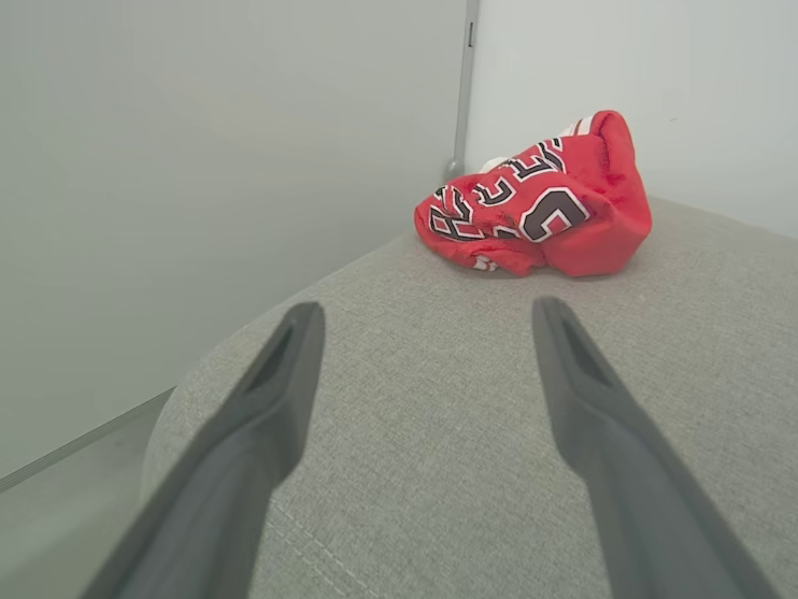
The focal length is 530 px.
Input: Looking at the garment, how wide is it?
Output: 9.2 cm.
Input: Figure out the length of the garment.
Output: 15.2 cm.
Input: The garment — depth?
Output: 35.8 cm.
